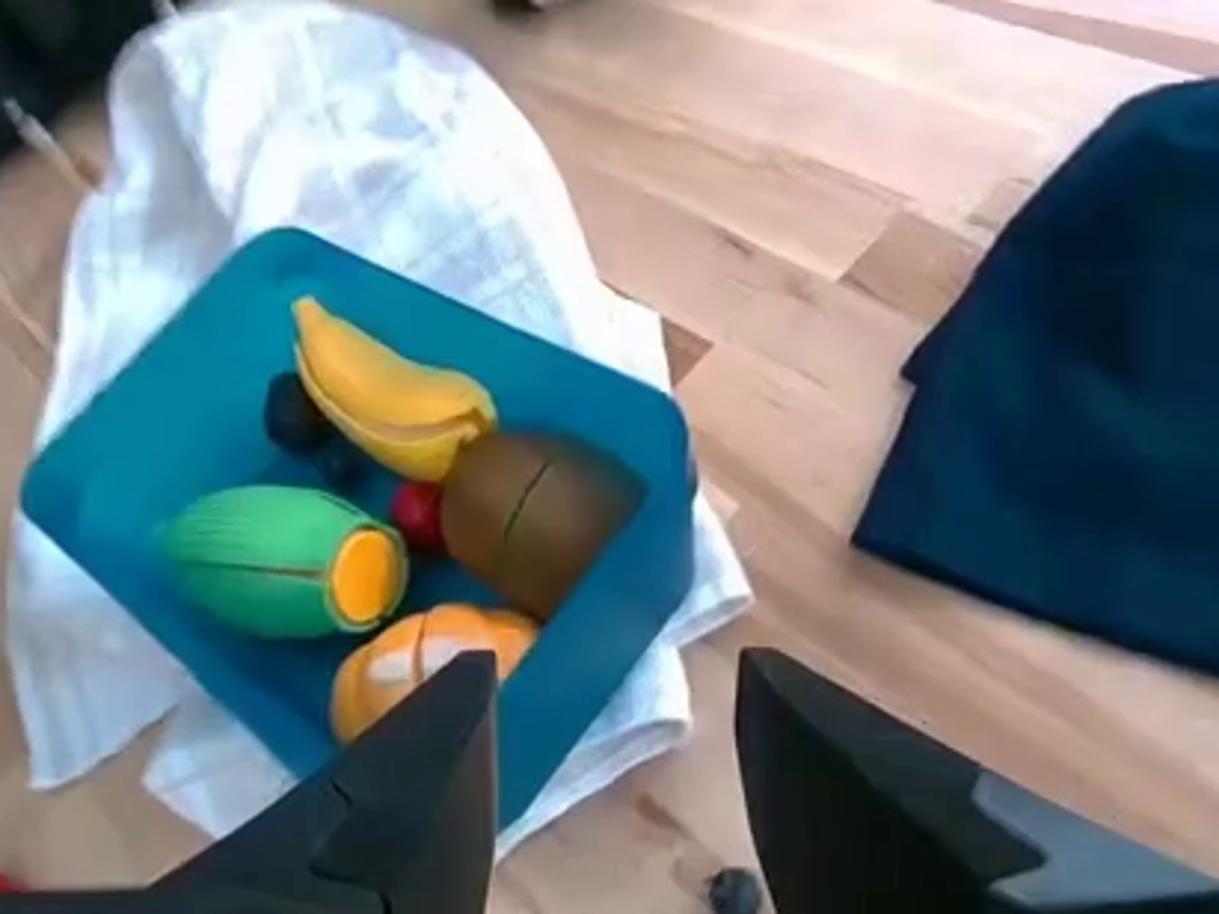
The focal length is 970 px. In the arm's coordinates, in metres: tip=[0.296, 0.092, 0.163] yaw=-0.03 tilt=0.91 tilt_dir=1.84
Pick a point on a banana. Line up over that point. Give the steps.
Banana: at (384, 390)
Where the gripper would land: (814, 893)
Offset right in the picture ≈ -0.113 m
Offset up in the picture ≈ 0.153 m
Picture right, in the arm's axes = (cos(yaw), sin(yaw)) = (cos(-0.03), sin(-0.03)) = (1.000, -0.030)
Picture up, in the arm's axes = (-sin(yaw), cos(yaw)) = (0.030, 1.000)
Move = offset right * picture right + offset up * picture up = -0.113 * (1.000, -0.030) + 0.153 * (0.030, 1.000) = (-0.108, 0.156) m
New position = tip + move = (0.296, 0.092) + (-0.108, 0.156) = (0.188, 0.248) m
Distance to move = sqrt((-0.108)^2 + 0.156^2) = 0.190 m
Lined up before moving (within 0.02 m)? 0.190 >= 0.02, so no
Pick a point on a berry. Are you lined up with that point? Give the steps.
Berry: at (737, 897)
Where the gripper would land: (814, 893)
Offset right in the picture ≈ -0.020 m
Offset up in the picture ≈ -0.001 m
Picture right, in the arm's axes = (cos(yaw), sin(yaw)) = (cos(-0.03), sin(-0.03)) = (1.000, -0.030)
Picture up, in the arm's axes = (-sin(yaw), cos(yaw)) = (0.030, 1.000)
Move = offset right * picture right + offset up * picture up = -0.020 * (1.000, -0.030) + (-0.001) * (0.030, 1.000) = (-0.020, 0.000) m
New position = tip + move = (0.296, 0.092) + (-0.020, 0.000) = (0.276, 0.092) m
Distance to move = sqrt((-0.020)^2 + 0.000^2) = 0.02000 m
Lined up (within 0.02 m)? 0.02000 >= 0.02, so no
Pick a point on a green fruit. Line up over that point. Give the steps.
Green fruit: at (277, 559)
Where the gripper would land: (814, 893)
Offset right in the picture ≈ -0.135 m
Offset up in the picture ≈ 0.089 m
Picture right, in the arm's axes = (cos(yaw), sin(yaw)) = (cos(-0.03), sin(-0.03)) = (1.000, -0.030)
Picture up, in the arm's axes = (-sin(yaw), cos(yaw)) = (0.030, 1.000)
Move = offset right * picture right + offset up * picture up = -0.135 * (1.000, -0.030) + 0.089 * (0.030, 1.000) = (-0.132, 0.093) m
New position = tip + move = (0.296, 0.092) + (-0.132, 0.093) = (0.164, 0.185) m
Distance to move = sqrt((-0.132)^2 + 0.093^2) = 0.161 m
Lined up before moving (within 0.02 m)? 0.161 >= 0.02, so no
